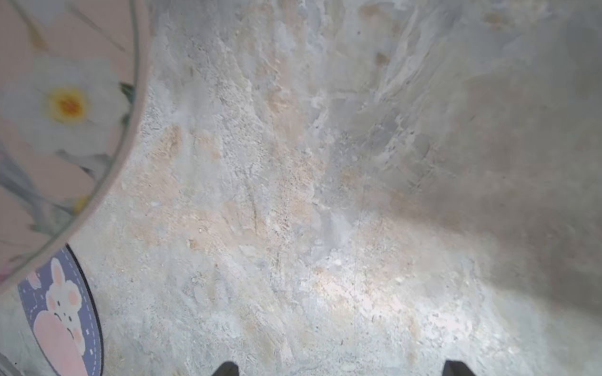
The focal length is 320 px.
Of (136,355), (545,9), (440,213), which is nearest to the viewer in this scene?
(545,9)

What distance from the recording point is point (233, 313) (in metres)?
0.21

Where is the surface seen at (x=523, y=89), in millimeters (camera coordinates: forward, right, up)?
(97, 74, 30)

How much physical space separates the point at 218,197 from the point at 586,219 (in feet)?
0.57

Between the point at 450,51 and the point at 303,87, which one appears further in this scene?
the point at 303,87

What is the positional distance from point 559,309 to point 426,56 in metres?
0.10

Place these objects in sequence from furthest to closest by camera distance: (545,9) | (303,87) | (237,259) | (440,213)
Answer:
1. (237,259)
2. (303,87)
3. (440,213)
4. (545,9)

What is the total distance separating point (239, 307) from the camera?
7.92 inches

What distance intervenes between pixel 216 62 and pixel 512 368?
0.625 ft

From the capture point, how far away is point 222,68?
17.7 centimetres

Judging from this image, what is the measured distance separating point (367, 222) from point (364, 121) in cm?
4.1

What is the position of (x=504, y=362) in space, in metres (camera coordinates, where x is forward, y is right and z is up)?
(0.114, 0.078, -0.063)

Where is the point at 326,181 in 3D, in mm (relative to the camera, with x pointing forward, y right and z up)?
(150, 13, 3)

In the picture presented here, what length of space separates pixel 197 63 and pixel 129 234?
0.467 feet

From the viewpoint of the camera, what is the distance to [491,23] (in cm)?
10.0

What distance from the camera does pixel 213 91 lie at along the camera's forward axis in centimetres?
18.4

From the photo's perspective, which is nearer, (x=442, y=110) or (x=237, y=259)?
(x=442, y=110)

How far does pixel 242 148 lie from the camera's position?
0.18 metres

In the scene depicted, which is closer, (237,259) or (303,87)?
(303,87)

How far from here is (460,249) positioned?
0.12 m

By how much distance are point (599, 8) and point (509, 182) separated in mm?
54

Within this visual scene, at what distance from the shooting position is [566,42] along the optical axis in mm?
88

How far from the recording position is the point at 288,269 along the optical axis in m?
0.17
